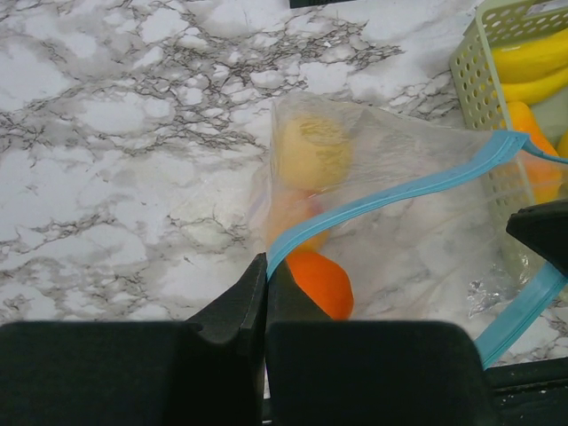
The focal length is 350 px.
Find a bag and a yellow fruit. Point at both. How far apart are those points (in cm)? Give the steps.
Bag: at (330, 170), depth ≈ 39.6 cm
Yellow fruit: at (529, 61), depth ≈ 34.3 cm
Difference in the image plane ≈ 21.8 cm
Depth difference = 39.6 − 34.3 = 5.3 cm
Straight-line distance = √(difference in the image plane² + depth difference²) = √(21.8² + 5.3²) = 22.4 cm
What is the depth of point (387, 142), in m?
0.41
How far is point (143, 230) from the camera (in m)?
0.41
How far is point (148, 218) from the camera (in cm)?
40.6
